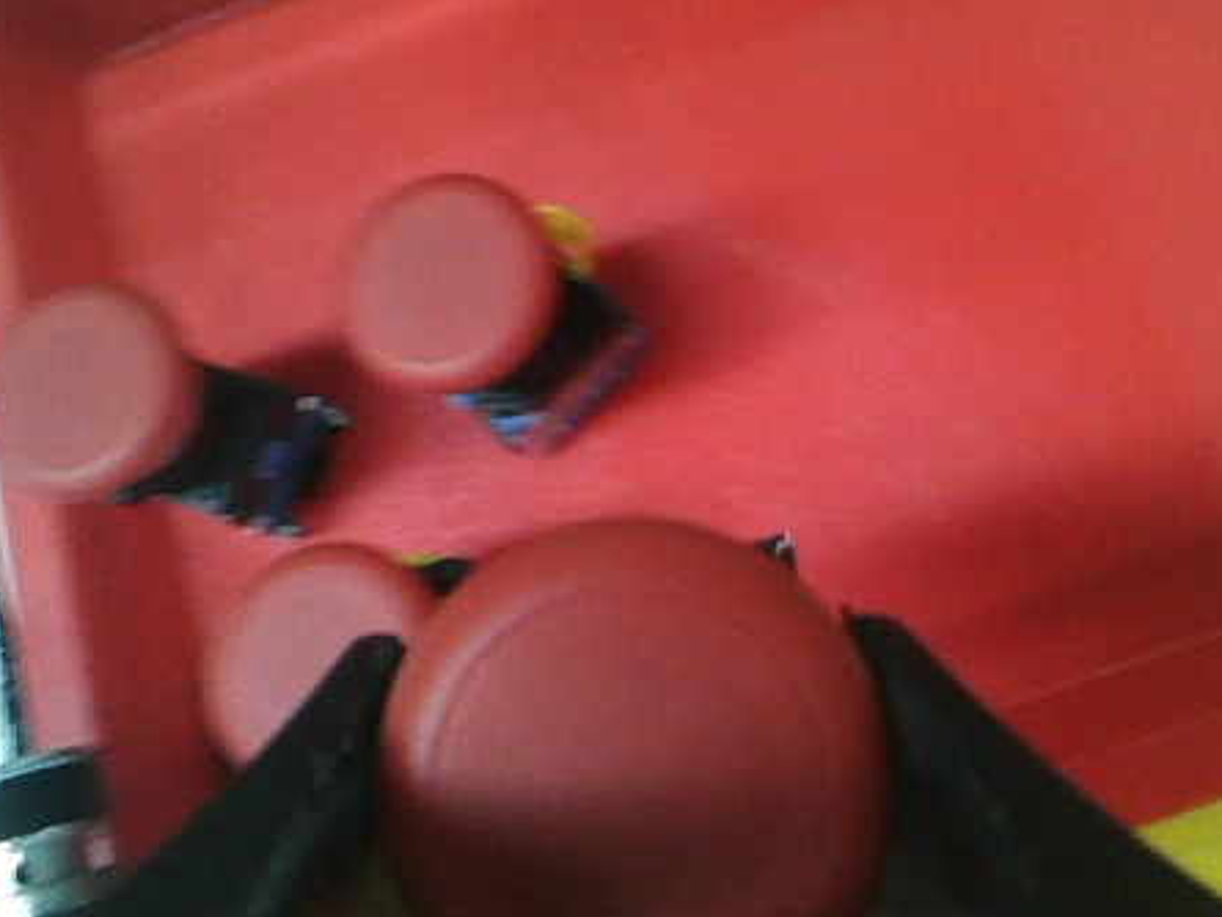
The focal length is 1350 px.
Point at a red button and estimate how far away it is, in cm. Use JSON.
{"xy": [637, 772], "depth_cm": 8.6}
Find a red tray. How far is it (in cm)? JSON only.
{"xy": [1016, 103], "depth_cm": 29.7}
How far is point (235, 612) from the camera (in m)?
0.218
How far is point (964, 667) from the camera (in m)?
0.269
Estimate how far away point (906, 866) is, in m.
0.078
